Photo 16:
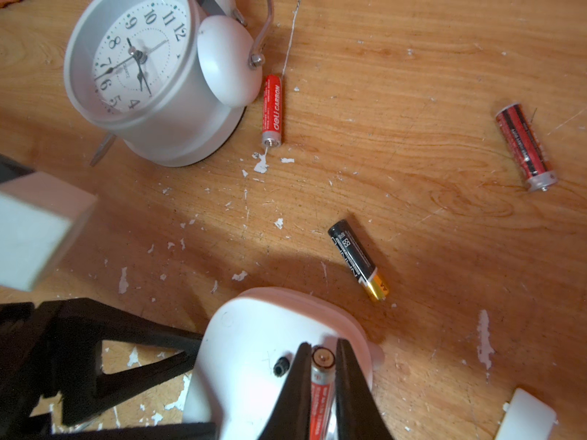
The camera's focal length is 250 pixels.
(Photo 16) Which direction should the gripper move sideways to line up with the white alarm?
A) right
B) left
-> B) left
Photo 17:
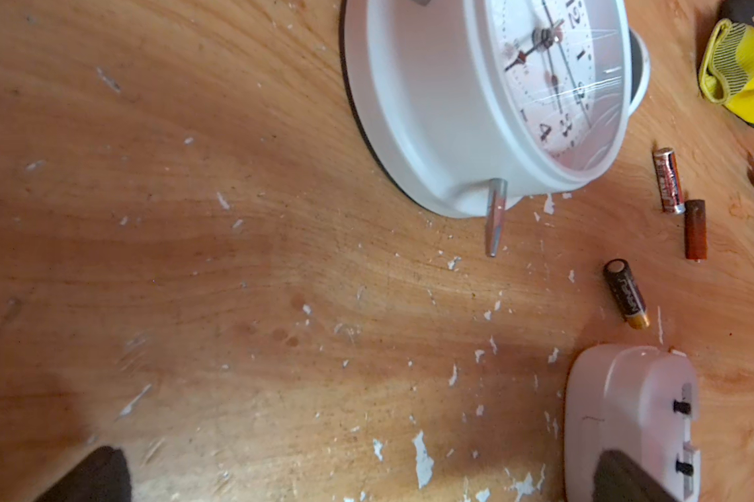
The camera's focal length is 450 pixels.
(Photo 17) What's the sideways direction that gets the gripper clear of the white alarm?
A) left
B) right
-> A) left
